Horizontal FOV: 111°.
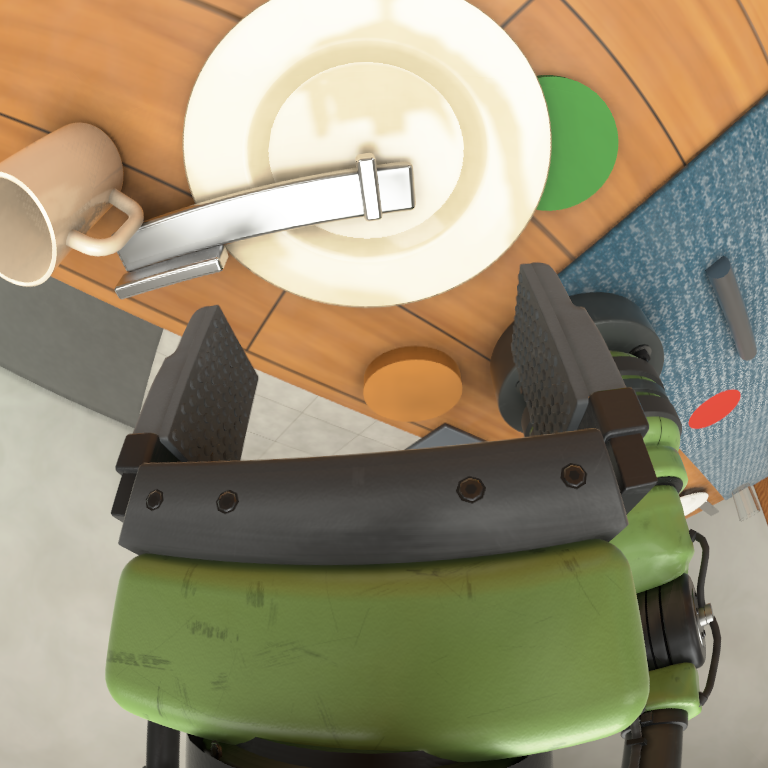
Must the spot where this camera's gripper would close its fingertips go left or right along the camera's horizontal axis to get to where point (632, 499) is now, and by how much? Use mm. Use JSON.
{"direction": "right", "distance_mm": 55}

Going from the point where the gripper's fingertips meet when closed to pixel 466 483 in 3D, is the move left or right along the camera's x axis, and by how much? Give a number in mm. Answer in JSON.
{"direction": "right", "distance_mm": 17}

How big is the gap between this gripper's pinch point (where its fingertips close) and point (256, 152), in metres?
0.17

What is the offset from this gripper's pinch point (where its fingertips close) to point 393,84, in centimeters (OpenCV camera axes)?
(1.0, -16.0, 6.2)

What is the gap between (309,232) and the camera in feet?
0.88

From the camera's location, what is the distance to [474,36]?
0.16 meters

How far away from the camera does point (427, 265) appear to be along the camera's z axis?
285mm

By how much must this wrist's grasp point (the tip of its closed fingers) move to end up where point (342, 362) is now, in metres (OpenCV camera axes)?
(-0.037, -0.002, 0.260)

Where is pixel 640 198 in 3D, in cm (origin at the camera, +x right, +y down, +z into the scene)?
(20.1, -14.5, 24.3)

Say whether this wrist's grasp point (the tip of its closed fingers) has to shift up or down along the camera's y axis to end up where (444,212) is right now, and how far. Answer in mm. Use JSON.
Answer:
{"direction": "up", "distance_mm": 100}

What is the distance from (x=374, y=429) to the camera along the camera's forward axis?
181.2 centimetres

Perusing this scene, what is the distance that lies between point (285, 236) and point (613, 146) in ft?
0.80

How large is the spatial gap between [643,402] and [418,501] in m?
0.27

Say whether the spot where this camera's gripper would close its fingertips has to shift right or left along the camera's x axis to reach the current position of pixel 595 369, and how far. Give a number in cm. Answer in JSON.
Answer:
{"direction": "right", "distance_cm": 5.1}

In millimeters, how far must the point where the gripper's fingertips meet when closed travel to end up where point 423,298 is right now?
187

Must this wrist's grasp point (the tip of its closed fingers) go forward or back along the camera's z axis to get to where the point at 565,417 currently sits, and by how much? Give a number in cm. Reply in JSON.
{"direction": "back", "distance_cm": 4.5}

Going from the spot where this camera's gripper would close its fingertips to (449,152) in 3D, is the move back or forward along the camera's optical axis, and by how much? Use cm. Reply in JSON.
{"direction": "forward", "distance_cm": 9.7}

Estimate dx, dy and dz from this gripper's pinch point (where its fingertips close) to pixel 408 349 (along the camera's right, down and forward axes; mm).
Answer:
(27, -13, 240)

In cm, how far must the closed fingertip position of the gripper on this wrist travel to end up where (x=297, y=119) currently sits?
17.3

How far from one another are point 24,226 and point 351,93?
9.97 inches
